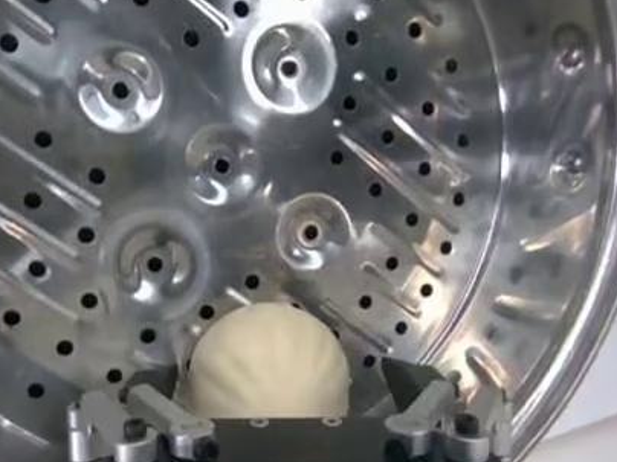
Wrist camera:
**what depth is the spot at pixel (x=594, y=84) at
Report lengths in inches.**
I'd estimate 8.2 inches.

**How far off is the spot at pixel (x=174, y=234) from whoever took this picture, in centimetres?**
Somewhere near 21.3 centimetres.

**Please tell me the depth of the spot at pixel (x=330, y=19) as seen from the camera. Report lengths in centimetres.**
It's about 22.7 centimetres away.

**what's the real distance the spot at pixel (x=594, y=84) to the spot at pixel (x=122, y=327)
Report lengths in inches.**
Roughly 8.5 inches in a straight line.

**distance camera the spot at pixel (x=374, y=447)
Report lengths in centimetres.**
Estimated at 14.7 centimetres.

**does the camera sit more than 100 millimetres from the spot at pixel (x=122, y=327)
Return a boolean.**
true

